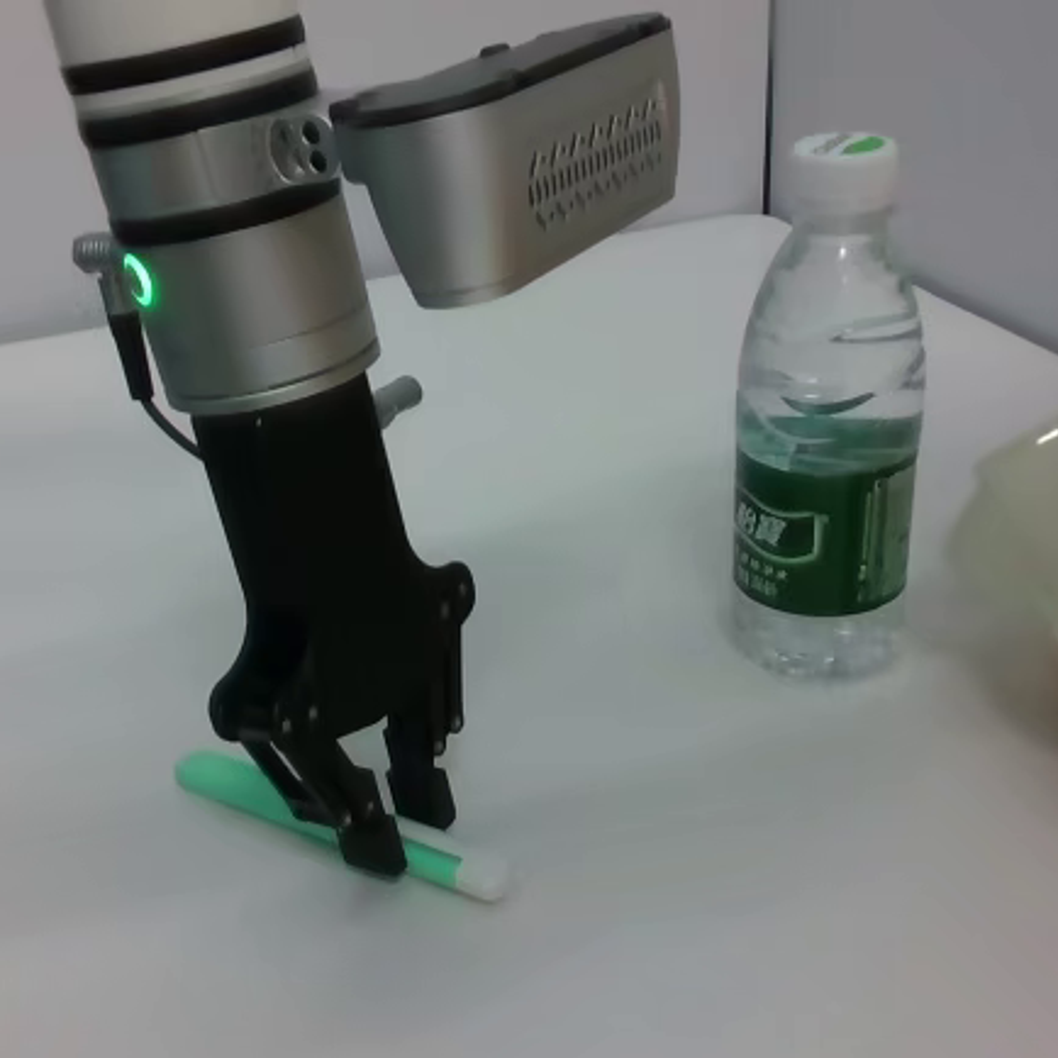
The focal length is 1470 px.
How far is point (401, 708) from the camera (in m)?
0.415
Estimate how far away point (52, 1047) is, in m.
0.391
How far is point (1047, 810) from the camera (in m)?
0.449
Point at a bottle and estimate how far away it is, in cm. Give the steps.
Location: (834, 371)
Edge pixels: (807, 675), (852, 136)
Size in pixels = √((852 - 807)² + (675 - 136)²) = 541 px
Physical size ≈ 17.9 cm
Distance from the camera = focal length · physical size / size in pixels = 1470 · 17.9 / 541 = 48.6 cm
